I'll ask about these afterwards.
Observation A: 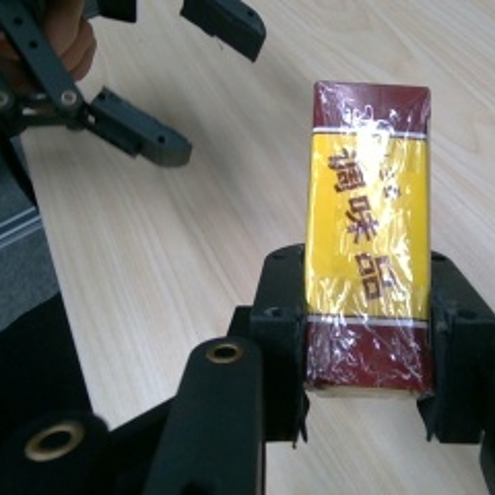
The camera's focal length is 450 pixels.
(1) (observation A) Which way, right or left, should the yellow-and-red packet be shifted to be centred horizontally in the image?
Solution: left
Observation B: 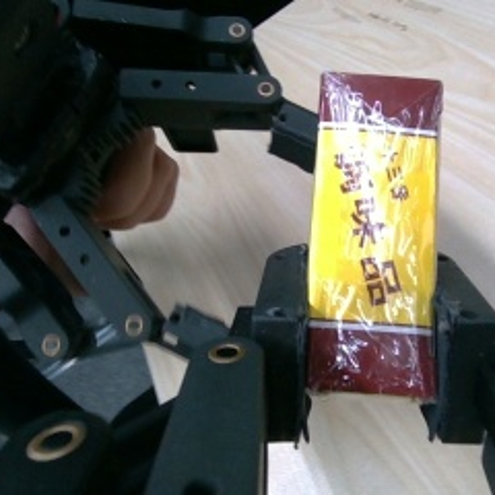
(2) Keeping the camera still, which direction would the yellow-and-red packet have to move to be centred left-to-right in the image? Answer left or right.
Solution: left
